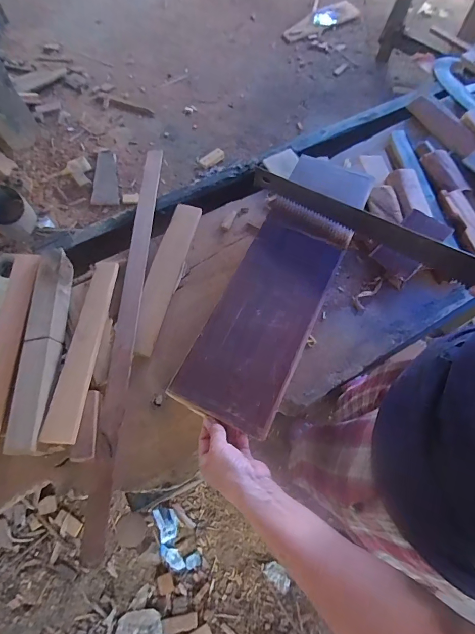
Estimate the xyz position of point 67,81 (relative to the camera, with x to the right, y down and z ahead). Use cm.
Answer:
(-95.8, -133.0, 201.3)

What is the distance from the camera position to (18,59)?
6.710 feet

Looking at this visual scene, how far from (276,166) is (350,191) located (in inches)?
7.44

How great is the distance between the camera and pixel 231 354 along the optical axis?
0.500 m

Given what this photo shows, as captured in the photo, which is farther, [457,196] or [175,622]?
[175,622]

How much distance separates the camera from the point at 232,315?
0.526 m

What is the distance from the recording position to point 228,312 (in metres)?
0.528

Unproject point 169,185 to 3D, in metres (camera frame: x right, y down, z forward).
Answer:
(-0.320, -0.613, 1.665)

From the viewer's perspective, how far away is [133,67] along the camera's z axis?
81.49 inches

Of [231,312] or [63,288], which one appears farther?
[63,288]

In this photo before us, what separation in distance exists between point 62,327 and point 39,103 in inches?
74.18

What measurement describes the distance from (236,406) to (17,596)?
1102 mm

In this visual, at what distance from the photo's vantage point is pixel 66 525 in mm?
1112

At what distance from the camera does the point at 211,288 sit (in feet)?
2.192

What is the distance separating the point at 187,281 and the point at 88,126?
1.636m

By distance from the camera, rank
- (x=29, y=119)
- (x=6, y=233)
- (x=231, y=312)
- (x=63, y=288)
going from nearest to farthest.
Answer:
(x=231, y=312) < (x=63, y=288) < (x=6, y=233) < (x=29, y=119)

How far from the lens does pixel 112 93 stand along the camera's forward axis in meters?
1.958

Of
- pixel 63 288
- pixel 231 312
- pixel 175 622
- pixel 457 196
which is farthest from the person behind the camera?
pixel 175 622

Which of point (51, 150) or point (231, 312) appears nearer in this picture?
point (231, 312)

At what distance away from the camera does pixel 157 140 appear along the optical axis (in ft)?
5.918

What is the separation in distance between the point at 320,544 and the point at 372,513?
0.091 m

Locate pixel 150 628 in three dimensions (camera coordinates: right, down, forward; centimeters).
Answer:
(-25.0, 89.8, 102.6)

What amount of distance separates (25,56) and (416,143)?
239.8 centimetres
